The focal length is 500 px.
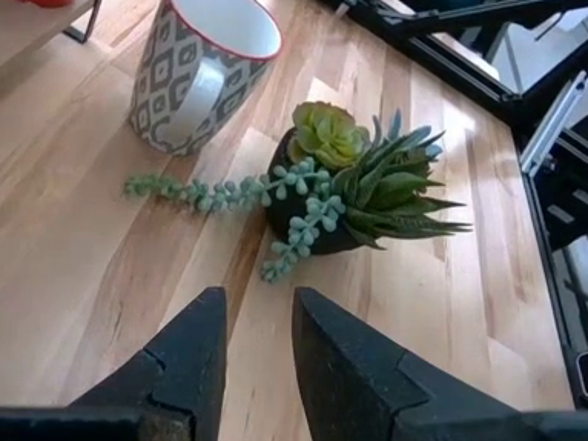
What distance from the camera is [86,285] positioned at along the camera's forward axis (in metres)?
0.270

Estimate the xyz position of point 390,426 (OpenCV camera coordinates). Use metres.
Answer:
(0.012, 0.025, 0.063)

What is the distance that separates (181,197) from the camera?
1.132ft

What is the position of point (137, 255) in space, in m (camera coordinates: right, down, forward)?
(-0.098, 0.022, 0.300)

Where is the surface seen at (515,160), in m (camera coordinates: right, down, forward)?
(0.299, -0.082, 0.734)

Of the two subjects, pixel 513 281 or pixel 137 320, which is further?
pixel 513 281

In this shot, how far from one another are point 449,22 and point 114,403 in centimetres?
75.6

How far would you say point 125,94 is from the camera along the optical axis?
0.376 meters

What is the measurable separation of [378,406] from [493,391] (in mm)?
396

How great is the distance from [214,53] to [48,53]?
0.514 feet

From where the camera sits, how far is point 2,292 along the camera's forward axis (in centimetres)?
24.0

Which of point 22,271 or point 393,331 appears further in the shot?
point 393,331

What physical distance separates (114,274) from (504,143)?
62.7 centimetres

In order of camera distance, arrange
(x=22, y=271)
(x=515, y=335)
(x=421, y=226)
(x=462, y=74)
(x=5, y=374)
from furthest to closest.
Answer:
(x=462, y=74) → (x=515, y=335) → (x=421, y=226) → (x=22, y=271) → (x=5, y=374)

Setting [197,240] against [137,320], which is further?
[197,240]

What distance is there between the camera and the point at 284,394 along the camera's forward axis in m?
0.305

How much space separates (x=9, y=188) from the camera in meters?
0.275

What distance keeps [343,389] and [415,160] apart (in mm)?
272

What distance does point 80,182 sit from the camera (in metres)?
0.307

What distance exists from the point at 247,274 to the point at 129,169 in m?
0.110

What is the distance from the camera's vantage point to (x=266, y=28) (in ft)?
1.127

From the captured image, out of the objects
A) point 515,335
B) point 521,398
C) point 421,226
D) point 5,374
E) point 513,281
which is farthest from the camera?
point 513,281

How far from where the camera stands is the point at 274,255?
0.367 meters
